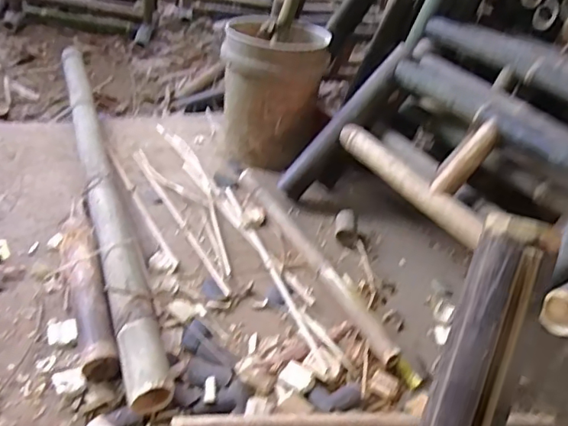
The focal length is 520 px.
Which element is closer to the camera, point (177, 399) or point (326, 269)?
point (177, 399)

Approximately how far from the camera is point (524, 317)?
0.361m

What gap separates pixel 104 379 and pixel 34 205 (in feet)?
1.756

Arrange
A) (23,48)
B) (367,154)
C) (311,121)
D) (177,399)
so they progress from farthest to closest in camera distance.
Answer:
(23,48) → (311,121) → (367,154) → (177,399)

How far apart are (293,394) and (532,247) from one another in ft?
2.078

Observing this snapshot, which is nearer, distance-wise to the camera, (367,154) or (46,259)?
(46,259)

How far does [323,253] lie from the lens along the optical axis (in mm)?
1229

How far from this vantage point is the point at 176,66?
2.465 meters

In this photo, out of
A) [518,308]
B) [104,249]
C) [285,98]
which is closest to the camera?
[518,308]

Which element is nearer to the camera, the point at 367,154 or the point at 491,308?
the point at 491,308

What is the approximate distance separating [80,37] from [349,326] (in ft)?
7.174

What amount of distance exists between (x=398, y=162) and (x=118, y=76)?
5.074 feet

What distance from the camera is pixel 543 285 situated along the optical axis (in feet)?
1.185

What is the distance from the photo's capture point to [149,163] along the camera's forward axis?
4.669 ft

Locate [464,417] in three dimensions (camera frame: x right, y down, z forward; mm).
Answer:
(124, 140, 367)

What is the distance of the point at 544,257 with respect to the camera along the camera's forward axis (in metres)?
0.356

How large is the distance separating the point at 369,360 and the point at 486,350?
0.655 m

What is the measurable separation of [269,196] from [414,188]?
376mm

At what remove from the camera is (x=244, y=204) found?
4.323 ft

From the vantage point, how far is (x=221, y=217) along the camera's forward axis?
4.159ft

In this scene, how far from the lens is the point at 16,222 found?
1.159m

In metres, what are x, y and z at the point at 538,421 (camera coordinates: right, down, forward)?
(0.439, 0.358, 0.917)

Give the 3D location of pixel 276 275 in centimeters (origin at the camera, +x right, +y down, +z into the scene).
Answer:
(-1.5, 13.4, 113.2)
